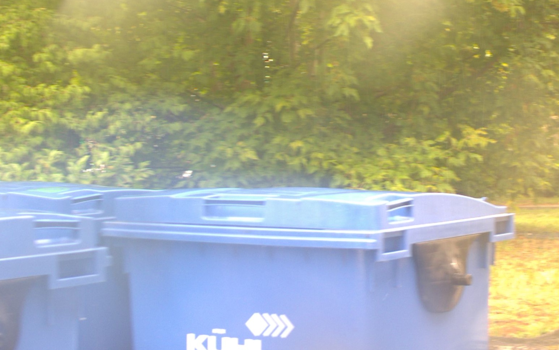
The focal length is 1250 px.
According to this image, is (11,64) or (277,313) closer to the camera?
(277,313)

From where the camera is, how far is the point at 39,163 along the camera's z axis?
8.14m

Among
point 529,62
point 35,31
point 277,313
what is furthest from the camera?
point 529,62

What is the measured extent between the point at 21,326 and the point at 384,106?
269 inches

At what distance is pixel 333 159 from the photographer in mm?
8711

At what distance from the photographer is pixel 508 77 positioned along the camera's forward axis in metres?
10.1

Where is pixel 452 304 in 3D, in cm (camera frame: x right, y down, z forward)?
(58, 43, 421)

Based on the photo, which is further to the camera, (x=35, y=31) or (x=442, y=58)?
(x=442, y=58)

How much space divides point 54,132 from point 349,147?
2.15m

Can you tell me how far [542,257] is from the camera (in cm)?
907

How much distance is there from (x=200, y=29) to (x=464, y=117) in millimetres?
2311

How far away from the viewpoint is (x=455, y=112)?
1034 centimetres

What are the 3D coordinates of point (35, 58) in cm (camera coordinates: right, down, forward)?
(-168, -80, 858)

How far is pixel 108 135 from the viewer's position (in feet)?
28.7

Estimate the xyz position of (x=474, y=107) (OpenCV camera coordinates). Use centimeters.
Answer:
(161, -55, 1029)

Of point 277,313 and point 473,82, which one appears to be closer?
point 277,313

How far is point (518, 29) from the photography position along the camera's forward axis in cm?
1007

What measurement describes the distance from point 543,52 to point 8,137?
411 cm

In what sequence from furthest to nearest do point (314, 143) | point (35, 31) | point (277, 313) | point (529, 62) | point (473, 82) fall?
point (473, 82) > point (529, 62) > point (314, 143) > point (35, 31) > point (277, 313)

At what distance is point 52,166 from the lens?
7.71 m

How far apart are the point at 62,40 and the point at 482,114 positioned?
133 inches

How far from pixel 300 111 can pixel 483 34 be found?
2451mm

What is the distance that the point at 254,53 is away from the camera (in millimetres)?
9117
